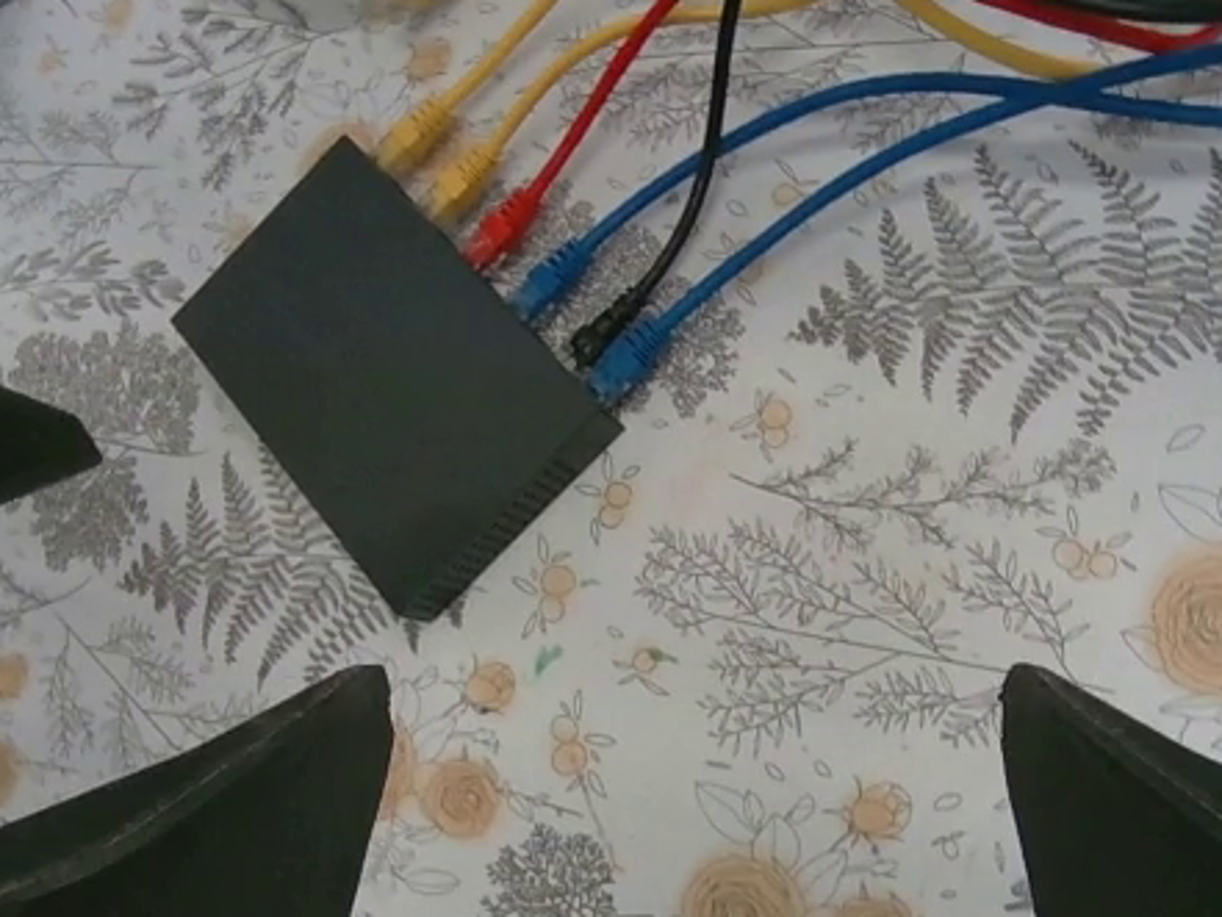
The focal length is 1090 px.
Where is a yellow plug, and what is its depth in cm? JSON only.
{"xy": [464, 181], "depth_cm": 39.6}
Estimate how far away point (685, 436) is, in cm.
37.4
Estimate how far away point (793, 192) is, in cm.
37.8
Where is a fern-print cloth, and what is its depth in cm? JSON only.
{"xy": [1190, 419], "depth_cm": 32.9}
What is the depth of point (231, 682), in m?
0.411
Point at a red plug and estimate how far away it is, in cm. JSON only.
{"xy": [500, 231], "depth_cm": 38.9}
